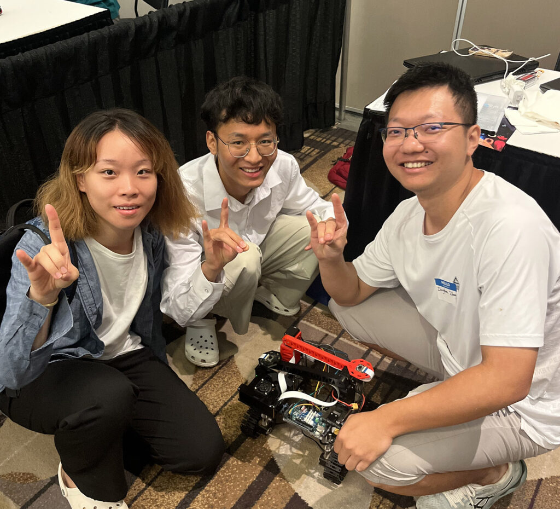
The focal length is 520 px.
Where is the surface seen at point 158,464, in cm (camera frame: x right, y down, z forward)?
(-33, 58, 144)

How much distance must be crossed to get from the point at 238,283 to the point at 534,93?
3.79 ft

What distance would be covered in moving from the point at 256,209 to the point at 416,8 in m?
1.77

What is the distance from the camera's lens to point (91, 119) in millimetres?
1192

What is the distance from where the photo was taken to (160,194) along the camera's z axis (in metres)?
1.33

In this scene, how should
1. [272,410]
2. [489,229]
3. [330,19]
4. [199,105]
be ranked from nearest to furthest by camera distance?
[489,229]
[272,410]
[199,105]
[330,19]

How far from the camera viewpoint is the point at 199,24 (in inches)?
84.4

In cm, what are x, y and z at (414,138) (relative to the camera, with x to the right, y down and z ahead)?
(28, -24, 109)

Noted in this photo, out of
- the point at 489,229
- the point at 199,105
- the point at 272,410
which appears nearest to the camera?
the point at 489,229

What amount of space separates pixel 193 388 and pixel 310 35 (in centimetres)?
190

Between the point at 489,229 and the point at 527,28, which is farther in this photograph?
the point at 527,28

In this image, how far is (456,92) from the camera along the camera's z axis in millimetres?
1088

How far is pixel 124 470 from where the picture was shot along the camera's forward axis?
139cm

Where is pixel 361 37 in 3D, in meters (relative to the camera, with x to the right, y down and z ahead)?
(0.47, -1.27, 3.06)

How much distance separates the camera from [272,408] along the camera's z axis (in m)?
1.40

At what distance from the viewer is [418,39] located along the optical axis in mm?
2881

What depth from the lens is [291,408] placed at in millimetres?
1414

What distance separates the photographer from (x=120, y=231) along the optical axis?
1273 millimetres

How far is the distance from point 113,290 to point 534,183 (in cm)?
120

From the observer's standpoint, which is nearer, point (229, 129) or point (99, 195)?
point (99, 195)

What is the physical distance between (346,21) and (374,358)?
202 centimetres

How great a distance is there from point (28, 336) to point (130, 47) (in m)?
1.26

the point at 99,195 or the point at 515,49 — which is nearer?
the point at 99,195
